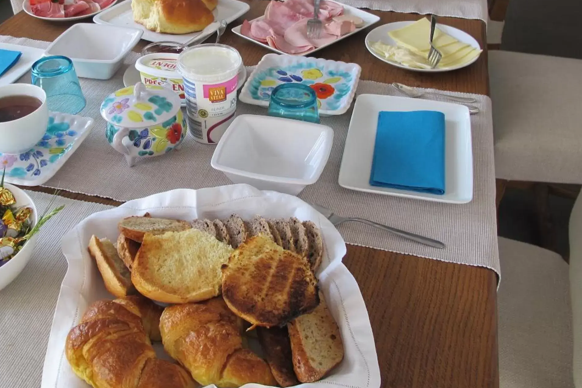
[request] Which lies at a shorter distance from the camera: the white woven placemat at (200, 173) or the white rectangular plate at (187, 39)?
[reply] white woven placemat
[request] If you measured straight from the white woven placemat at (200, 173) to the floral painted square saucer at (26, 161) with a ruler, what would you get? Report lengths in centimeters. Leave out the unit.
[reply] 22.2
[request] Along the viewing direction, how far away is the floral painted square saucer at (26, 161)? Report lengths in centimeters. Leave out the unit.
[reply] 98.8
